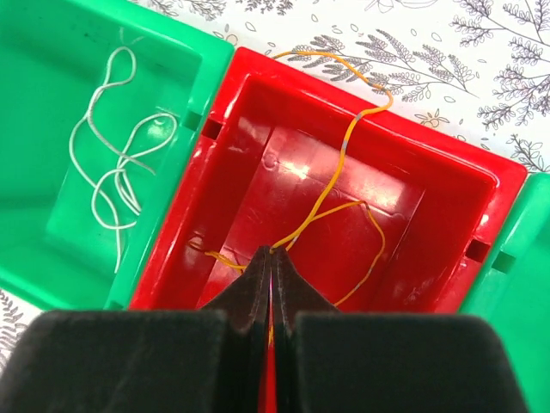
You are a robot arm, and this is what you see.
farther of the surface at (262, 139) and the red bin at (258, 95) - the surface at (262, 139)
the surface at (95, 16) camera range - 0.147m
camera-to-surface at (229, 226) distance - 0.213m
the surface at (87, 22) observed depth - 0.159m
